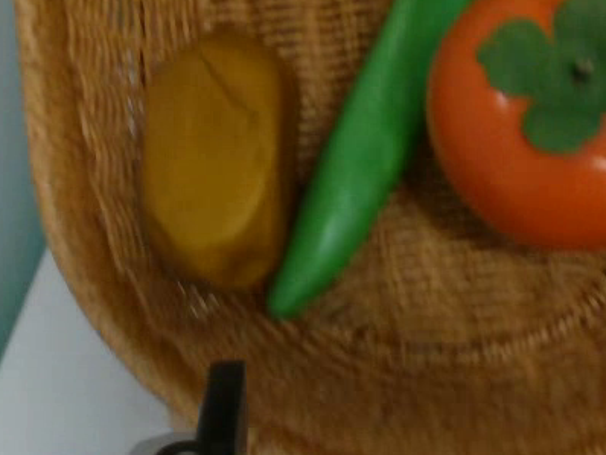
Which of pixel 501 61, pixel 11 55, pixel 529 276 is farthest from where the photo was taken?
pixel 11 55

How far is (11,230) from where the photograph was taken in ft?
1.78

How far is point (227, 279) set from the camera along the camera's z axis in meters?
0.31

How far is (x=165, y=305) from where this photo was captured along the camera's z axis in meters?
0.33

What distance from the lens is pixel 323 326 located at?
1.095 ft

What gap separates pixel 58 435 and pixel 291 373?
0.332ft

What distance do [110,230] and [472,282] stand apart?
131mm

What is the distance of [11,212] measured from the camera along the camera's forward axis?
546 mm

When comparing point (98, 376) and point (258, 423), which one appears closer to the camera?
point (258, 423)

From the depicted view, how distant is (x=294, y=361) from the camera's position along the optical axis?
330mm

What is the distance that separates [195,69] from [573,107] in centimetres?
12.2

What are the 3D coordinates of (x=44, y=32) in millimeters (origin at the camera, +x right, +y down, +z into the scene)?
(-87, -65, 315)

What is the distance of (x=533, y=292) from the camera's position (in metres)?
0.32

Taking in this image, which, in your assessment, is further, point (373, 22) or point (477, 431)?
point (373, 22)

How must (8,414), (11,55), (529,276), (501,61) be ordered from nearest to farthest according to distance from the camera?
(501,61), (529,276), (8,414), (11,55)

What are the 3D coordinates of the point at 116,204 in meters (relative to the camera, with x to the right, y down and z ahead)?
(-0.067, -0.008, 0.334)

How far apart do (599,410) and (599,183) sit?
79mm

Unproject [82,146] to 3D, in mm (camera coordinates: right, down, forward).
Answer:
(-77, -28, 326)

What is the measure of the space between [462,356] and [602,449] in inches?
2.16

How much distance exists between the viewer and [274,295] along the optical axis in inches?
12.69

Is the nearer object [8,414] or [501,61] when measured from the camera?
[501,61]

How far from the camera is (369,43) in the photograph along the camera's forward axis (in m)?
0.36

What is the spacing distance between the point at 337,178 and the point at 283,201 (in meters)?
0.02
